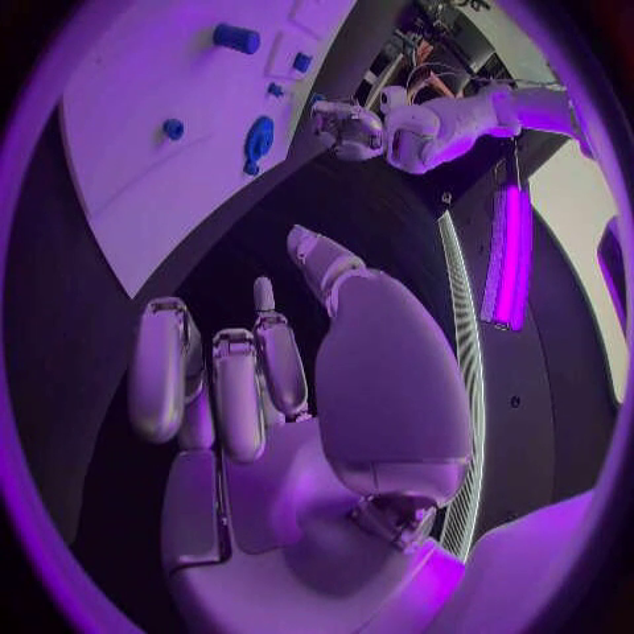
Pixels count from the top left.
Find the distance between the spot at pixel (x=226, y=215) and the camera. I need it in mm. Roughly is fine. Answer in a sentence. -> Along the camera's viewing axis, the spot at pixel (x=226, y=215) is 296 millimeters out.
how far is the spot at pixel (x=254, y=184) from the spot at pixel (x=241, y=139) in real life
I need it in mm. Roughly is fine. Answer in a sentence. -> Measured point to point, the spot at pixel (x=241, y=139) and the spot at pixel (x=254, y=184) are 137 millimeters apart.
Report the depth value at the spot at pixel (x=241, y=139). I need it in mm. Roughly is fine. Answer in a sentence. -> In camera coordinates, the spot at pixel (x=241, y=139) has a depth of 190 millimeters.
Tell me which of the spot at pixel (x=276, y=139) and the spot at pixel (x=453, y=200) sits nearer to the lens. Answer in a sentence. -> Of the spot at pixel (x=276, y=139) and the spot at pixel (x=453, y=200), the camera is closer to the spot at pixel (x=276, y=139).
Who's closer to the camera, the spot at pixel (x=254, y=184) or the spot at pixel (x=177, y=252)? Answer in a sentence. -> Comparing the spot at pixel (x=254, y=184) and the spot at pixel (x=177, y=252), the smaller distance from the camera belongs to the spot at pixel (x=177, y=252).
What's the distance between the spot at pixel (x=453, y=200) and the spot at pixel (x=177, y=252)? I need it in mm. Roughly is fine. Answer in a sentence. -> The Euclidean distance from the spot at pixel (x=453, y=200) to the spot at pixel (x=177, y=252) measures 3286 millimeters.
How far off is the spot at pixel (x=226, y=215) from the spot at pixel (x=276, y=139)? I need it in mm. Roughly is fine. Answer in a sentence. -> From the spot at pixel (x=276, y=139) to the spot at pixel (x=226, y=215) it is 154 millimeters.
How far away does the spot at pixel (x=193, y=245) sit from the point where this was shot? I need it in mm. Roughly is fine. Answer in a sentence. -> The spot at pixel (x=193, y=245) sits 243 millimeters from the camera.
